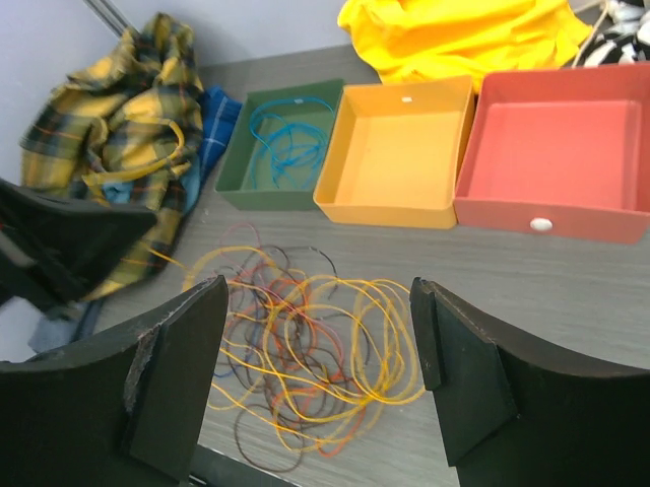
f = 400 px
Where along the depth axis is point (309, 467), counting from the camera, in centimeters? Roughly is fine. Approximately 44 cm.
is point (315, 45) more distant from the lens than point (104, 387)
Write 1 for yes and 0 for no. 1
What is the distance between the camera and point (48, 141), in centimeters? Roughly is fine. It's roughly 60 cm from the lens.
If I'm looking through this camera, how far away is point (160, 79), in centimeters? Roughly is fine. Approximately 69 cm.
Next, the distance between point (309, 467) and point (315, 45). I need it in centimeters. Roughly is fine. Around 70 cm, point to point.
